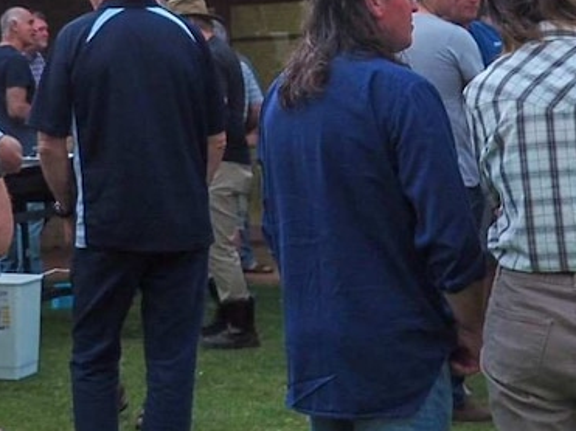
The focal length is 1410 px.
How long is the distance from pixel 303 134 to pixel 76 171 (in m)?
1.65

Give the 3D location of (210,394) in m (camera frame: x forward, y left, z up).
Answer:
(7.17, 0.39, -0.91)

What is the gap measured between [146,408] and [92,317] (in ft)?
1.21

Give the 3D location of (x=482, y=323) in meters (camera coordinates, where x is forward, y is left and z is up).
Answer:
(3.44, -0.47, -0.26)

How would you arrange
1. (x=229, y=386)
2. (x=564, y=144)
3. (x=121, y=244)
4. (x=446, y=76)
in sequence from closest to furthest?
(x=564, y=144) < (x=121, y=244) < (x=446, y=76) < (x=229, y=386)

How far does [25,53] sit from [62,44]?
4595 mm

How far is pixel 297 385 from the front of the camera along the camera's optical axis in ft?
11.4

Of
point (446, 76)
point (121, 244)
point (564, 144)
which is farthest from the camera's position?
point (446, 76)

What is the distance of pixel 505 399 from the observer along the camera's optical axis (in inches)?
132

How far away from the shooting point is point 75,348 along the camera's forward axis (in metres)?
4.81

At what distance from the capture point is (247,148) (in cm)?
860

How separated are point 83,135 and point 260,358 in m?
3.46

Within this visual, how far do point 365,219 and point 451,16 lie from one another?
303 centimetres

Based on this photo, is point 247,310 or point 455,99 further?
point 247,310

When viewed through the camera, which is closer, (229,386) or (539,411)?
(539,411)

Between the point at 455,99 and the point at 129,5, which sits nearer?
the point at 129,5

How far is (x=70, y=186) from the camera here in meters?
5.16

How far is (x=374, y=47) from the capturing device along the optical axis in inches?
136

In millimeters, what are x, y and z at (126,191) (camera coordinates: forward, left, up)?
(4699, 540, 80)

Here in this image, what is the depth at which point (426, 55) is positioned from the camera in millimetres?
5867

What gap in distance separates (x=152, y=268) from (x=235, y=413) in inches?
81.3

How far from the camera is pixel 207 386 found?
24.1ft

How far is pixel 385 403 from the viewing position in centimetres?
334
